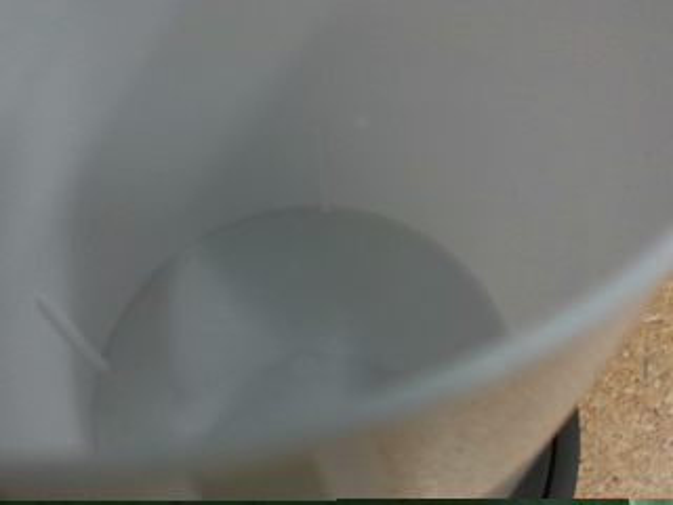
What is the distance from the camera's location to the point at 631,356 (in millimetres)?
169

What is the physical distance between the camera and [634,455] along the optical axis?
0.153 meters

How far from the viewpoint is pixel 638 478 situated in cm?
14.9

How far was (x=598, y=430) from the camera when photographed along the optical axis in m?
0.156

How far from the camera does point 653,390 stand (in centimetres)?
16.3
